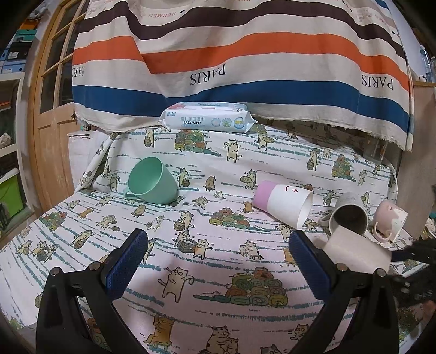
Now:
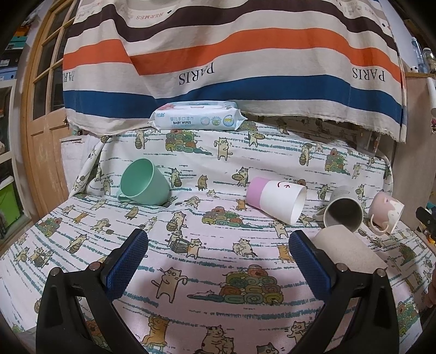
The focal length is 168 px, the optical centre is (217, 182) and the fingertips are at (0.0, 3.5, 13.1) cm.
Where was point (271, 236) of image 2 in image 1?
[277, 239]
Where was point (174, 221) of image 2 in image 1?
[181, 220]
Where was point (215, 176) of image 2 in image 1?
[223, 178]
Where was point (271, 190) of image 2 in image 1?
[279, 194]
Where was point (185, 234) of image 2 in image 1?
[192, 234]
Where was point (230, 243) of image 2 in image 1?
[236, 245]
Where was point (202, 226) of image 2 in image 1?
[209, 227]
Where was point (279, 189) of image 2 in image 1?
[287, 193]
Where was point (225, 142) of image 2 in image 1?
[235, 144]
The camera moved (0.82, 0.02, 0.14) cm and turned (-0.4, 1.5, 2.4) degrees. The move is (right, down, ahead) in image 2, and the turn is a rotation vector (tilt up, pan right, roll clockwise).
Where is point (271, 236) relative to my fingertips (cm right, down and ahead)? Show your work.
Same point in image 1: (277, 239)
Lens distortion: small
Corrected for the turn = (277, 239) rotated by (0.4, -1.5, -2.4) degrees = (274, 235)
Parallax in x = 274 - 271 = 3 px, too small to triangulate
Estimated depth ≈ 26.6 cm
Right of the camera ≈ 9.3 cm
Down from the camera ≈ 9.3 cm
Offset = (right, down, depth) - fingertips = (9.3, 9.3, 26.6) - (0.0, 3.5, 13.1) = (9.3, 5.8, 13.5) cm
Would the fingertips close on that exact spot? no
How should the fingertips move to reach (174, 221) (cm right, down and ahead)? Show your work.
Same point in image 1: (181, 220)
Lens distortion: small
Corrected for the turn = (181, 220) rotated by (0.4, -1.5, -2.4) degrees = (178, 221)
Parallax in x = 178 - 174 = 4 px, too small to triangulate
Estimated depth ≈ 28.1 cm
Right of the camera ≈ -7.4 cm
Down from the camera ≈ 6.9 cm
Offset = (right, down, depth) - fingertips = (-7.4, 6.9, 28.1) - (0.0, 3.5, 13.1) = (-7.4, 3.4, 15.0) cm
Would the fingertips close on that exact spot? no
